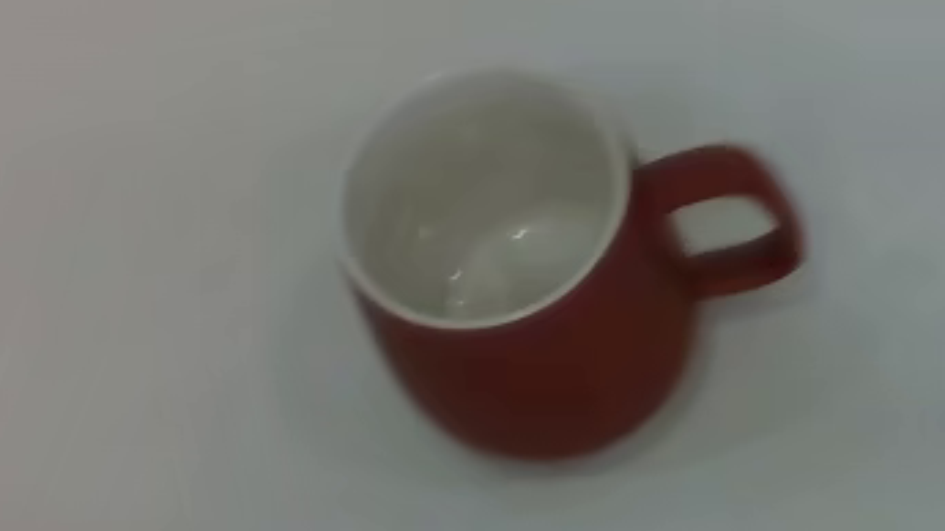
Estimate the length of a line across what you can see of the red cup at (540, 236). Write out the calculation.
Real size ≈ 10.4 cm
Opposite edges: (405, 104), (681, 374)
Apparent size = sqrt((681 - 405)^2 + (374 - 104)^2) = 386 px
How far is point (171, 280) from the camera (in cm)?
53.4
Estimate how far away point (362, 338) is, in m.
0.515
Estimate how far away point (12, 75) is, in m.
0.574
